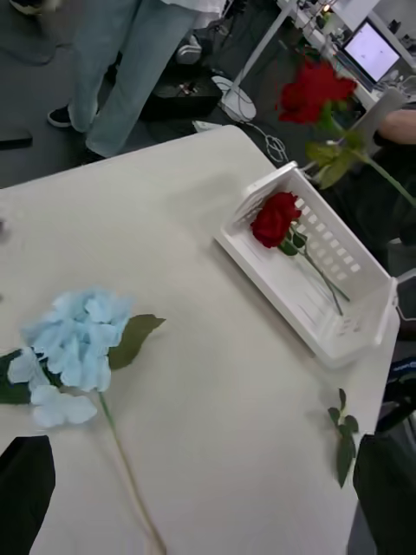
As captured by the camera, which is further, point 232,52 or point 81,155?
point 232,52

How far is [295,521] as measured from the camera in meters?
0.48

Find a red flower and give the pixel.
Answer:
(313,88)

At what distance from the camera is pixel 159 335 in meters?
0.50

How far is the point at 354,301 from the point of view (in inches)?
31.29

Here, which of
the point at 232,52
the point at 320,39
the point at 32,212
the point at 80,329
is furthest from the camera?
the point at 232,52

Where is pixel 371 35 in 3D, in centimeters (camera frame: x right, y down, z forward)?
(113.3, -165.9, 230.6)

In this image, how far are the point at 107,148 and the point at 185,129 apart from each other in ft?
2.56

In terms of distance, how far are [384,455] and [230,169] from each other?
79.3 centimetres

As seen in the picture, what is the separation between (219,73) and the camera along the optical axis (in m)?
2.71

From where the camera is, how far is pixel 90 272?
0.49 metres

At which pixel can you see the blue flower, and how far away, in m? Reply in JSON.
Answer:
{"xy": [77, 347], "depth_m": 0.328}

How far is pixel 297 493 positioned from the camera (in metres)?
0.50

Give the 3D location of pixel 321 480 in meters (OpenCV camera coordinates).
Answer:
(0.184, 0.323, 0.534)

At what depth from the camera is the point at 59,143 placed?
1.58 m

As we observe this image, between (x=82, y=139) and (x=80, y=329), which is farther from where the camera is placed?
(x=82, y=139)

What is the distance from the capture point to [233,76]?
9.493 feet

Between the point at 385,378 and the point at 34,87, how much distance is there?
193.6 cm

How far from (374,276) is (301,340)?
0.851 feet
